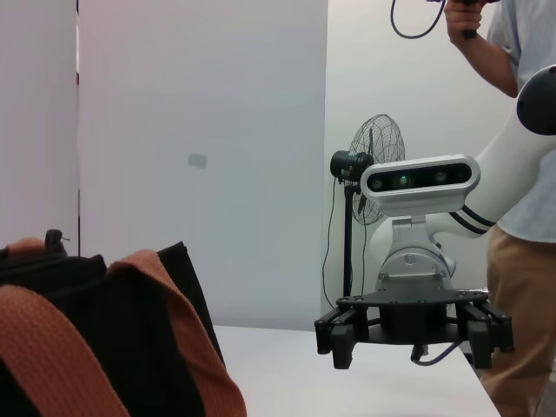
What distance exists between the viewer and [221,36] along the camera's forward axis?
2.714ft

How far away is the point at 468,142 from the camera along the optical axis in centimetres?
194.9

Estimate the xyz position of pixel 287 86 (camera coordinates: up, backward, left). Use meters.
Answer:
(0.194, -0.823, -0.023)

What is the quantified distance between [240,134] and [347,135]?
1.217 metres

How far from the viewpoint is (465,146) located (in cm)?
195.1

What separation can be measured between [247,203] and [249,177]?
1.65 inches

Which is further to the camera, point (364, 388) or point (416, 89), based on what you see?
point (416, 89)

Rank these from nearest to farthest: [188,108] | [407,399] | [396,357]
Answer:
[407,399] → [396,357] → [188,108]

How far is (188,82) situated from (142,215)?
22.8cm

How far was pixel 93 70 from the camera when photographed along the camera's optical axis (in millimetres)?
856

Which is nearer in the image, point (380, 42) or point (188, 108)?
point (188, 108)

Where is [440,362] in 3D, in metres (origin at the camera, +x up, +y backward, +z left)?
(-0.196, -0.689, -0.217)

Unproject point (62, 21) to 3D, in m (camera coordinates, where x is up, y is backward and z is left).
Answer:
(0.291, -0.819, 0.320)

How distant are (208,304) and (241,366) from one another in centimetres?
19.4

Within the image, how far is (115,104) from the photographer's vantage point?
0.856 metres

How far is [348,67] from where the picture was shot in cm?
197.1

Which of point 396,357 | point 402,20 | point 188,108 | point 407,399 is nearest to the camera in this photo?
point 407,399

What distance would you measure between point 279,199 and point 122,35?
14.19 inches

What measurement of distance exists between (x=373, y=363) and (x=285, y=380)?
0.408 feet

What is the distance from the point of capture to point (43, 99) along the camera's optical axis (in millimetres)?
775

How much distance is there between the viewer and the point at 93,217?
87.6 centimetres

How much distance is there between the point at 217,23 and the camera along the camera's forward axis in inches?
32.55

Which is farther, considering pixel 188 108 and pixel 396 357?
pixel 188 108
